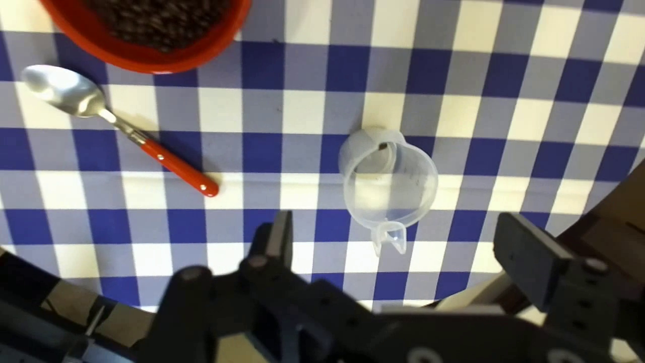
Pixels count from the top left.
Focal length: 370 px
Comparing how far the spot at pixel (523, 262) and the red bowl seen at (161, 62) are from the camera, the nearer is the spot at pixel (523, 262).
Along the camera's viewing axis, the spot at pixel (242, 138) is 376 millimetres out.
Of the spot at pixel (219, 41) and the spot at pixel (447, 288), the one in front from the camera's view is the spot at pixel (219, 41).
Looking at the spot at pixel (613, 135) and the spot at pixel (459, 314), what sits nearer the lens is the spot at pixel (459, 314).
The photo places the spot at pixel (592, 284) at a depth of 109 millimetres.
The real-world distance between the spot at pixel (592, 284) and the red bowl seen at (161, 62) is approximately 302 millimetres.
